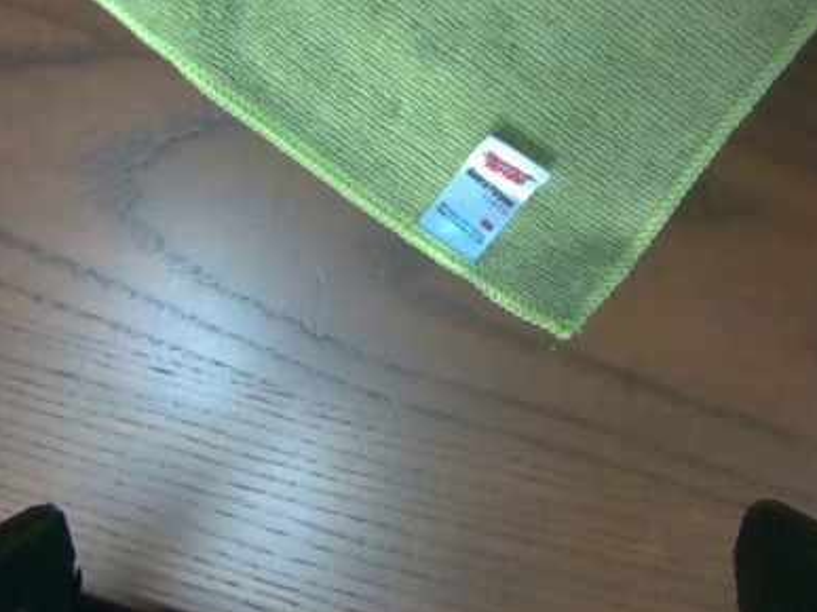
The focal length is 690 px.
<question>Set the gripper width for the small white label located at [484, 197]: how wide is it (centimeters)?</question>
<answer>Probably around 2cm.</answer>
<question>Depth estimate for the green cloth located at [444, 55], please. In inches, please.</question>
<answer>Somewhere near 8in.</answer>
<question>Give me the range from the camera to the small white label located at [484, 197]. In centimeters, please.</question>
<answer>Its depth is about 21cm.</answer>
